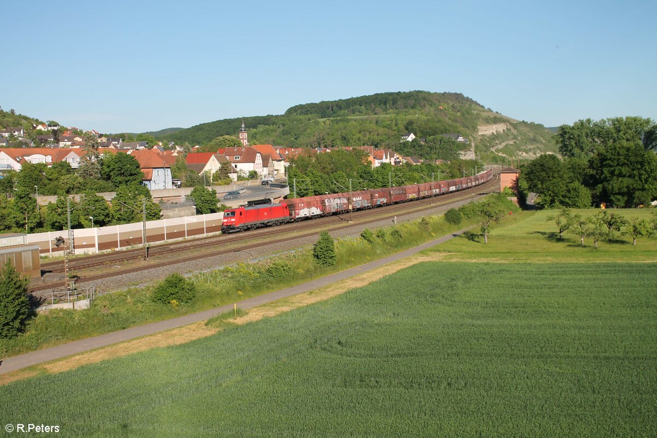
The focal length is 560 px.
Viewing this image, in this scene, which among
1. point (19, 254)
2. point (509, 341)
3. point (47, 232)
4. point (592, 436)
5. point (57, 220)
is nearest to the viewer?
point (592, 436)

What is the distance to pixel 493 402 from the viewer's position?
19.0m

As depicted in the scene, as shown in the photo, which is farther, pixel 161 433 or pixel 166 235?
pixel 166 235

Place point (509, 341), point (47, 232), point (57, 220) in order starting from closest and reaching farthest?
point (509, 341) < point (47, 232) < point (57, 220)

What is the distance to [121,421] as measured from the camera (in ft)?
59.1

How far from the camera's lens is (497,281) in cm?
3894

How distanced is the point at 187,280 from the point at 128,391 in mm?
14629

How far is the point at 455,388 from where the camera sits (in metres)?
20.2

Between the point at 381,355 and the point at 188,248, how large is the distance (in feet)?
85.4

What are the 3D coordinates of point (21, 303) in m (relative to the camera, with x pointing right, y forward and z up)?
(-14.67, 26.78, -4.05)

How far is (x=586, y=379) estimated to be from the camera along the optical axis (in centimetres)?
2083

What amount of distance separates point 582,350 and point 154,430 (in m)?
17.6

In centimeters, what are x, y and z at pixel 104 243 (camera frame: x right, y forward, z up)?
(-1858, 4641, -202)

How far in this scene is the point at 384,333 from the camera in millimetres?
27266

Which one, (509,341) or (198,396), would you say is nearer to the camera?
(198,396)

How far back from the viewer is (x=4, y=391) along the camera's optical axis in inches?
814

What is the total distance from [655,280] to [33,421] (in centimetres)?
3666

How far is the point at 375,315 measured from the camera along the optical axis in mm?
30734

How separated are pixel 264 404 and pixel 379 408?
3.94m

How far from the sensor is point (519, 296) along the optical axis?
34188mm

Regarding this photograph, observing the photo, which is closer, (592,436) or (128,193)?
(592,436)

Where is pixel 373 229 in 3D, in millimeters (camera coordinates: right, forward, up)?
(4576, 57438, -1095)

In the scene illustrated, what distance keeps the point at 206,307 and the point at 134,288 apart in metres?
4.37
